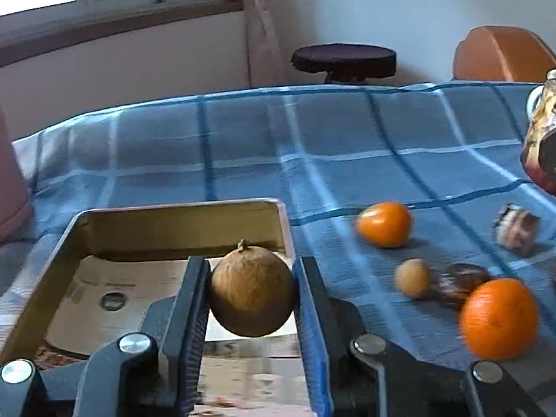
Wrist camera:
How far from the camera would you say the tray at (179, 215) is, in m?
Approx. 0.27 m
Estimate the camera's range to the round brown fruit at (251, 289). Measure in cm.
Approx. 10 cm
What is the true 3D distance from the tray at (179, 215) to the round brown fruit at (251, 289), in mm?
Approx. 179 mm
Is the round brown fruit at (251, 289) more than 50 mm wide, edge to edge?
Nope
